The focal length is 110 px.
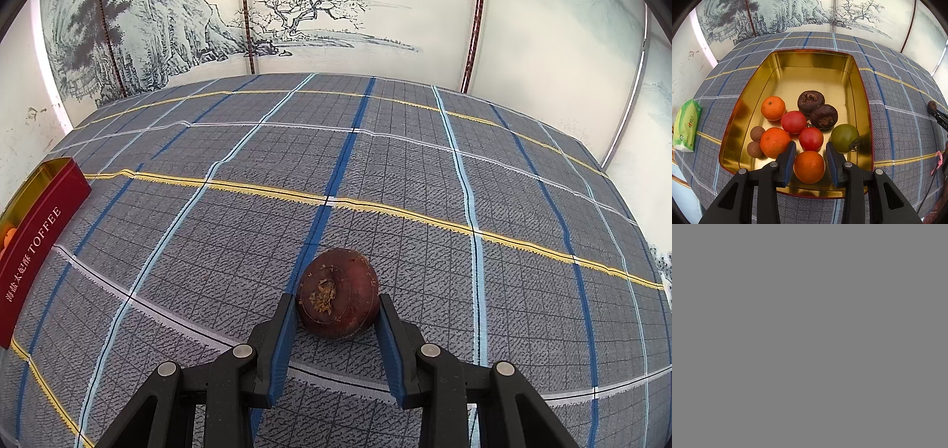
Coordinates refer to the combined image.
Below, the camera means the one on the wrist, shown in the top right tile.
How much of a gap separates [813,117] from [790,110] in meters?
0.06

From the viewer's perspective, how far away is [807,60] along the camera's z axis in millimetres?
211

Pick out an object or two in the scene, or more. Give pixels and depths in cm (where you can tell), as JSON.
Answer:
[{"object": "green tissue pack", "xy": [686, 125]}, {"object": "green tomato", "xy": [844, 137], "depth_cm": 11.7}, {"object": "gold metal tin", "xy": [792, 58], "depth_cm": 20.7}, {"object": "pink ribbon", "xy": [941, 159]}]

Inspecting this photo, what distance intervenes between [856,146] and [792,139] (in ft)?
0.28

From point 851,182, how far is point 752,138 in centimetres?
13.3

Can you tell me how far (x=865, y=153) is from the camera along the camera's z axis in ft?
0.35

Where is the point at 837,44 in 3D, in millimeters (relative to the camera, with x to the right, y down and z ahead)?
(98, -262, 308)

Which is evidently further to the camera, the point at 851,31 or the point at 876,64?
the point at 851,31

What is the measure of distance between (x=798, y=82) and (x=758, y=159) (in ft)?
0.53

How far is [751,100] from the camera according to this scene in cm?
15.9

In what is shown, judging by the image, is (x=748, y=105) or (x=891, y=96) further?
(x=891, y=96)

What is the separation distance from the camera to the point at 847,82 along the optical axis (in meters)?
0.20

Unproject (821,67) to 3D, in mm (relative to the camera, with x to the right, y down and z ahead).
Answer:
(24, -112, 222)

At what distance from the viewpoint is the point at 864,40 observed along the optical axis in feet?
1.19

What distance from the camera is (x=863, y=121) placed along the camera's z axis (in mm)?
129

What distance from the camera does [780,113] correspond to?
0.489 feet

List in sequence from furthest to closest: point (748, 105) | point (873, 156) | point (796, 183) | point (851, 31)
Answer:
point (851, 31) → point (748, 105) → point (796, 183) → point (873, 156)

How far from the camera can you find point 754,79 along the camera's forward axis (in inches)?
6.11
